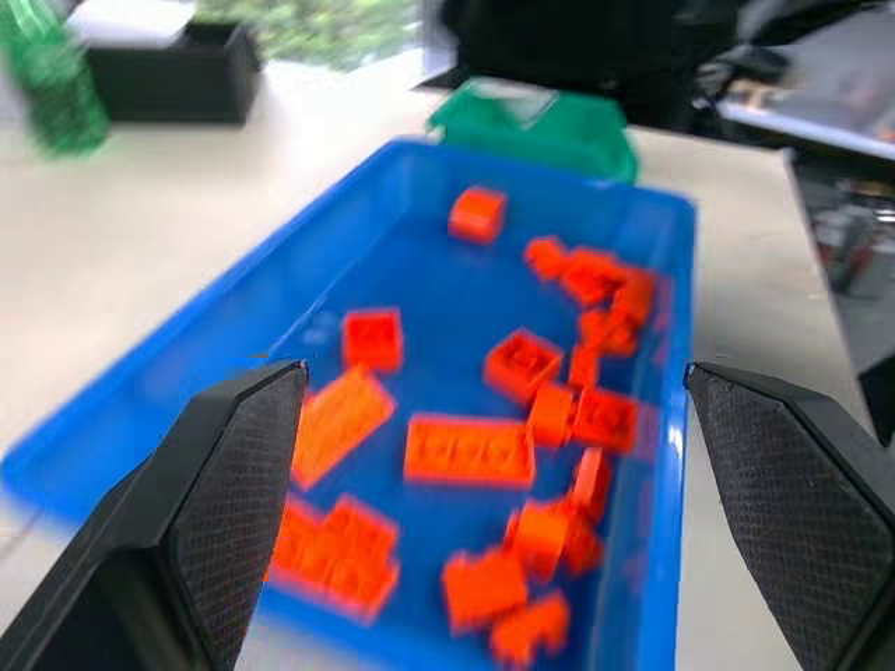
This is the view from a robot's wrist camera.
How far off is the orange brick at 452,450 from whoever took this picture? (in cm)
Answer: 25.7 centimetres
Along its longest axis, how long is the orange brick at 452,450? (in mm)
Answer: 59 millimetres
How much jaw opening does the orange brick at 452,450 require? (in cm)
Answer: 3.2 centimetres
